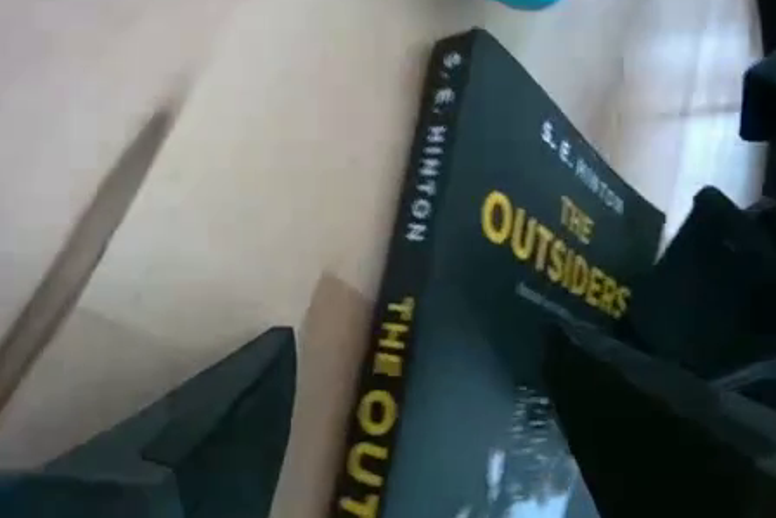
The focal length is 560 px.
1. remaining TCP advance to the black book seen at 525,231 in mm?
approximately 38 mm
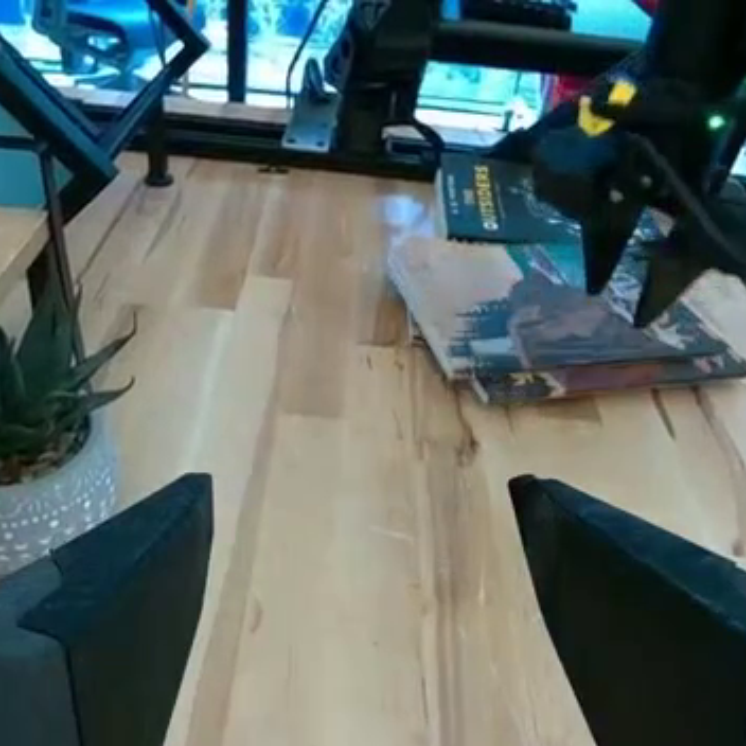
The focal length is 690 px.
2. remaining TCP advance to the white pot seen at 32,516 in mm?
approximately 182 mm
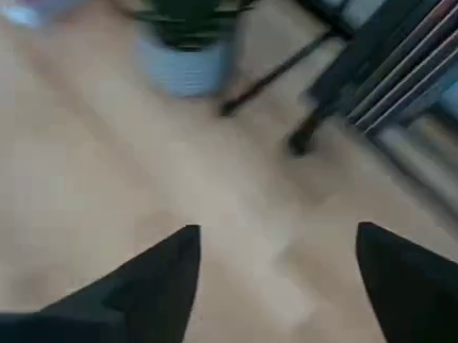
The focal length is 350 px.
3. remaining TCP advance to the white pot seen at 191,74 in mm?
approximately 240 mm
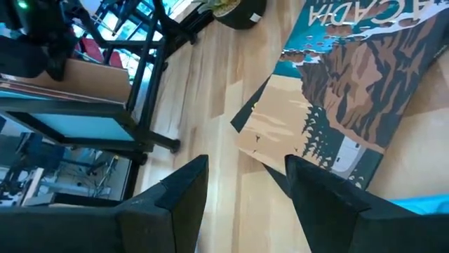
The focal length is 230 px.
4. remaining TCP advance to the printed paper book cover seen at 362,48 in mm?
approximately 142 mm
